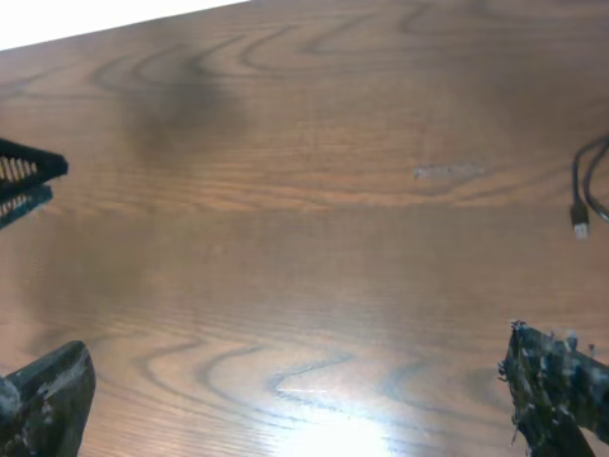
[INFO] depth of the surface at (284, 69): 608 mm
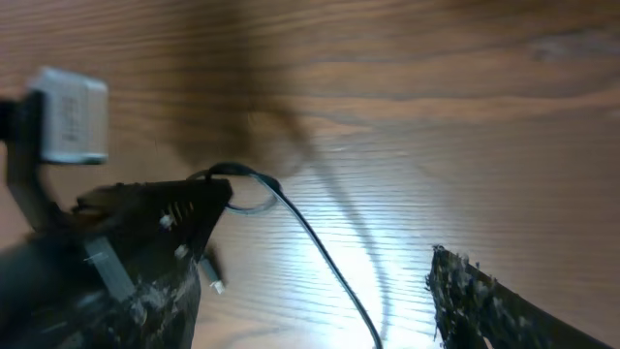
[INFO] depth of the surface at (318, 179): 252 mm
